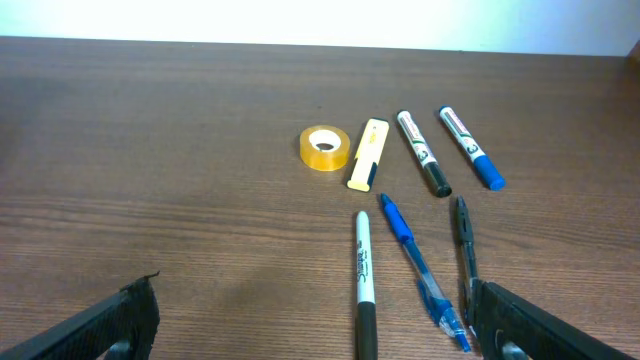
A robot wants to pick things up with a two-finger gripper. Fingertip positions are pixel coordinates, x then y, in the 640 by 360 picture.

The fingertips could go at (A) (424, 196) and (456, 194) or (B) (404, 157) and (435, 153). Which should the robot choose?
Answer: B

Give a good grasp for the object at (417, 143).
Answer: [[402, 152], [433, 150]]

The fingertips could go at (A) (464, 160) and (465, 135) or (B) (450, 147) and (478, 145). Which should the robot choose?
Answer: B

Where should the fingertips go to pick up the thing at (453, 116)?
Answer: [[445, 150], [483, 144]]

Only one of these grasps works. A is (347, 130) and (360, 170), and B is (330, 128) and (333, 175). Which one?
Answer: B

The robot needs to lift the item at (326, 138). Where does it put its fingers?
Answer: [[290, 148], [357, 152]]

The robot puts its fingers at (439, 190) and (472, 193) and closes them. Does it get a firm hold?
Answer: No

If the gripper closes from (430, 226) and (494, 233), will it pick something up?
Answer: Yes

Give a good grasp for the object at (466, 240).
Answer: [[444, 233], [483, 239]]

